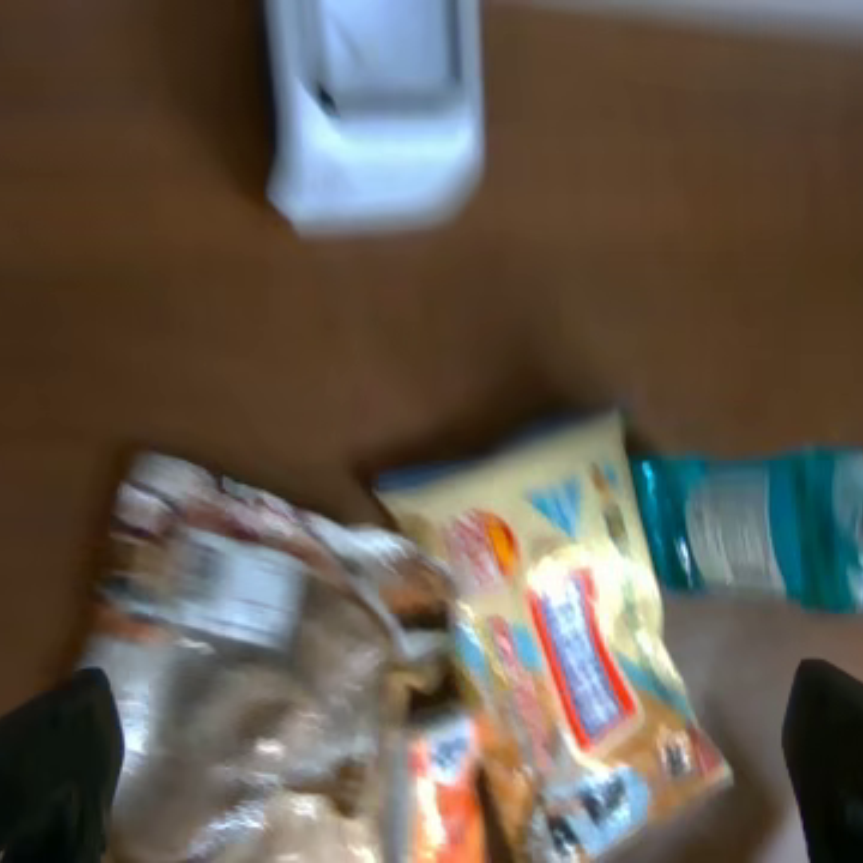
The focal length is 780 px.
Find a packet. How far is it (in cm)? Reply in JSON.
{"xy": [602, 756], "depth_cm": 38.9}
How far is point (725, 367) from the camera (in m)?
0.495
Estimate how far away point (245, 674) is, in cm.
32.9
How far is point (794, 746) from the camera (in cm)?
9.2
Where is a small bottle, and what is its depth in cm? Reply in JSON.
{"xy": [782, 526], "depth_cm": 36.8}
